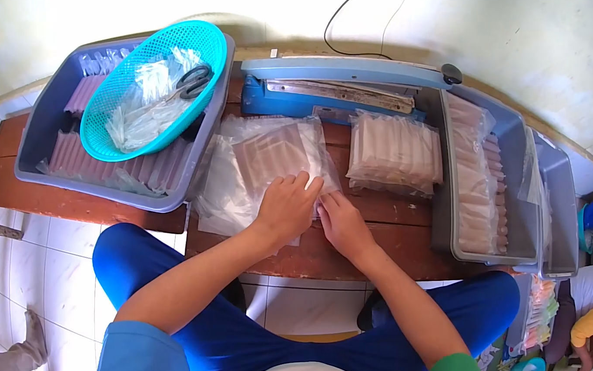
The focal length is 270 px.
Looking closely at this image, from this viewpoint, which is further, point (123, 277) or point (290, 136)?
point (290, 136)

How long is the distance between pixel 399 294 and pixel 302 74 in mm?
415

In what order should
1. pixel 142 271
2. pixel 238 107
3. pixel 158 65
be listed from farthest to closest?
pixel 238 107 → pixel 158 65 → pixel 142 271

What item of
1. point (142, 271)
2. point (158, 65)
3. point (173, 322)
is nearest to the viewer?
point (173, 322)

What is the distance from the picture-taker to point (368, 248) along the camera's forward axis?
1.400 feet

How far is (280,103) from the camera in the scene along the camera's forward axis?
0.531 m

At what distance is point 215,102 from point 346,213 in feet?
0.912

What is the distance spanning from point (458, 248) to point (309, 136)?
0.362 meters

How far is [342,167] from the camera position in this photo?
55.6 cm

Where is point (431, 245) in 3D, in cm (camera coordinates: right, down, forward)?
(29.3, 12.0, 51.1)

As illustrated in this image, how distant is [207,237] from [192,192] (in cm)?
9.6

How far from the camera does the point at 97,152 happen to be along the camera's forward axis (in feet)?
1.156

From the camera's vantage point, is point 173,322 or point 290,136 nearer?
point 173,322

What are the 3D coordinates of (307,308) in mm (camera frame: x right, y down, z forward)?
(38, 368, 745)

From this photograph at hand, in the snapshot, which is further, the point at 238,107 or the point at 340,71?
the point at 238,107

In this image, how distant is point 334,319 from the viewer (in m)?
0.734

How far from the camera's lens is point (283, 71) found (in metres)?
0.472

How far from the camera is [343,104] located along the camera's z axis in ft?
1.730

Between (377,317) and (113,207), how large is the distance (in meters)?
0.718

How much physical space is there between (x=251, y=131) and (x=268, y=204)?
0.207 metres

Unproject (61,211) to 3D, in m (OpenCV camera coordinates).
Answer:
(-0.575, 0.049, 0.464)

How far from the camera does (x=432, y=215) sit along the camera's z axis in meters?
0.536

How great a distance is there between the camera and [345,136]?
0.574 metres
